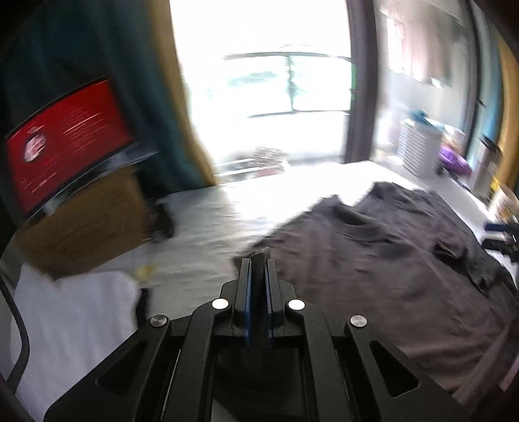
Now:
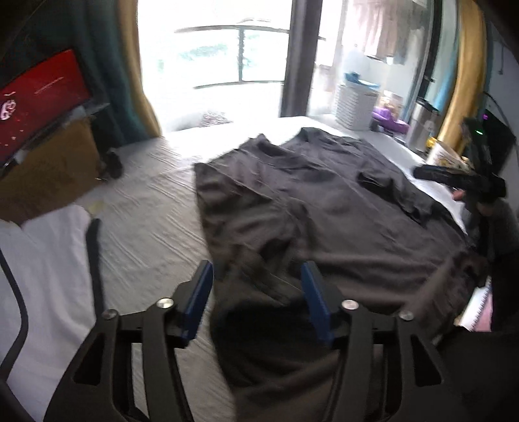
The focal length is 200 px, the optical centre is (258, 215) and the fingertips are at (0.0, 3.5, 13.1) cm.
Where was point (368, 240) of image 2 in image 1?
[438, 326]
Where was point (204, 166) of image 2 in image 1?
[273, 235]
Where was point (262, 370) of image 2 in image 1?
out of view
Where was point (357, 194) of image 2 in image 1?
[433, 270]
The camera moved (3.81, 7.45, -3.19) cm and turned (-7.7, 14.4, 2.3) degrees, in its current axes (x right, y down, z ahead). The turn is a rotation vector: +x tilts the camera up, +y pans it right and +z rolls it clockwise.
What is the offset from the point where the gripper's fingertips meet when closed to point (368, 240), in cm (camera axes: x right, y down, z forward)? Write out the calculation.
Match in image 1: (438, 326)
Lens distortion: too large to triangulate
Estimated depth ≈ 24.5 cm
Right of the camera ≈ 15.2 cm
Down from the camera ≈ 3.4 cm
From the fingertips = (right, down, depth) − fingertips = (15.2, 3.4, 24.5) − (0.0, 3.5, 13.1) = (15.2, -0.1, 11.4) cm
Would the fingertips close on that exact spot? no
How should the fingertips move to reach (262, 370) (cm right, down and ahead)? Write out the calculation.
Match in image 1: out of view, so can't triangulate
Estimated depth ≈ 13.5 cm
Right of the camera ≈ 0.4 cm
Down from the camera ≈ 13.5 cm
From the fingertips = (right, down, depth) − fingertips = (0.4, 13.5, 13.5) − (0.0, 3.5, 13.1) = (0.4, 10.0, 0.4) cm
Would the fingertips close on that exact spot? no
